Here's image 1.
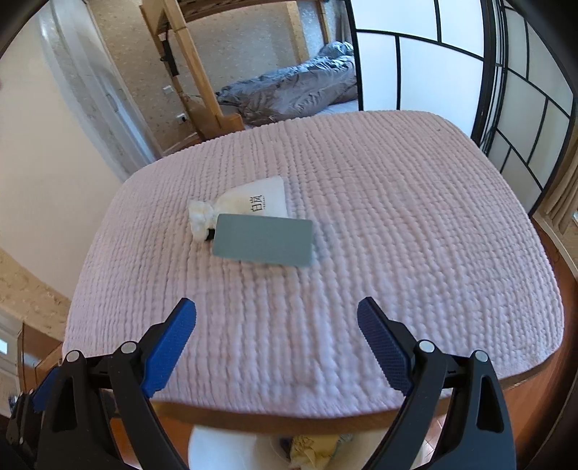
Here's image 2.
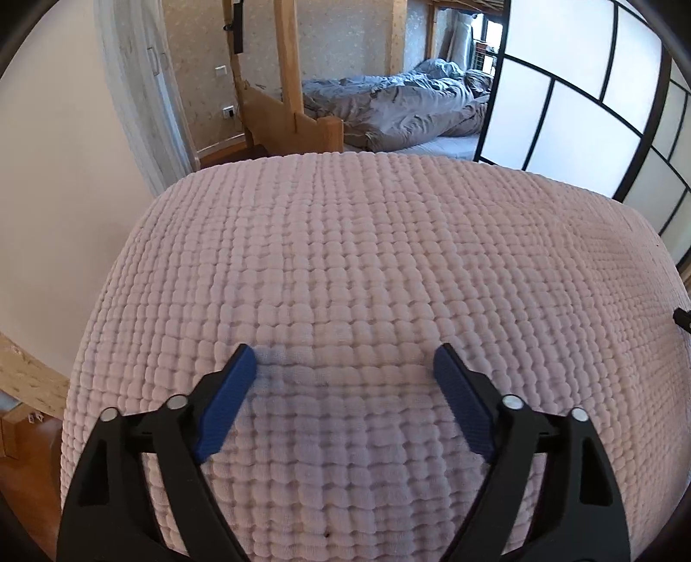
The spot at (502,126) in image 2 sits 85.4 cm from the camera.
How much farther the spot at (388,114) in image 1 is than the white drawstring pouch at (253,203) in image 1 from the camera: 9.7 cm.
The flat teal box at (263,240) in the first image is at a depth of 18.6 cm.
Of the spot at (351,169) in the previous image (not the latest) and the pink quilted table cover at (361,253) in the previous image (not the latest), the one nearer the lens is the pink quilted table cover at (361,253) in the previous image (not the latest).
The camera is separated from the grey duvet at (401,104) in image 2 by 117.9 cm.
